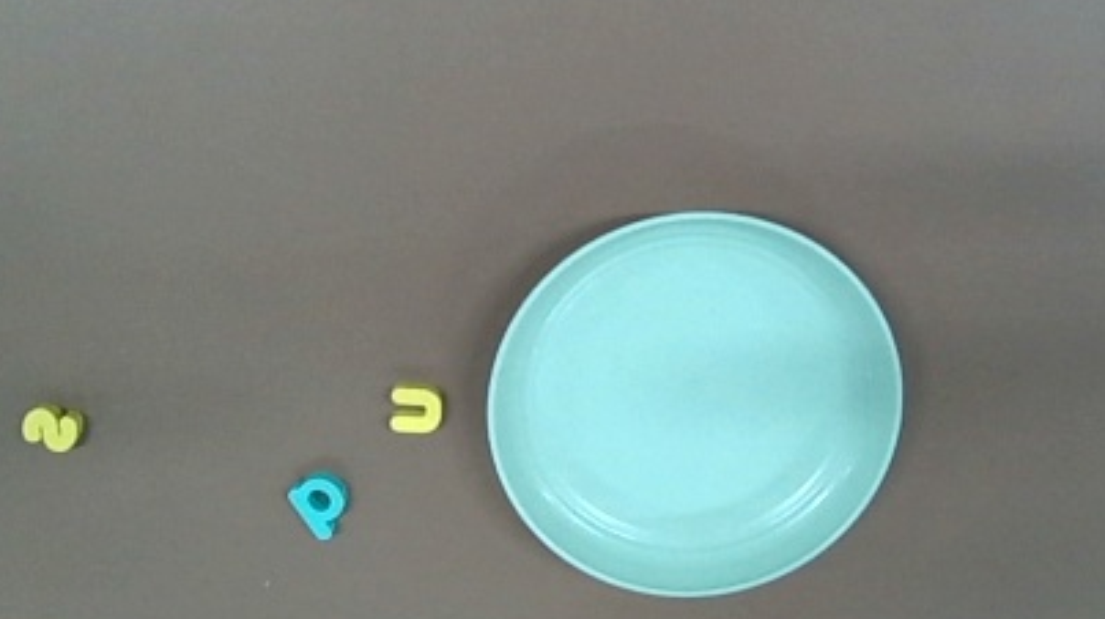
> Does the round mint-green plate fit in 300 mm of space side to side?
Yes.
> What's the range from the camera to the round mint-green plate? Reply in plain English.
The depth is 523 mm.
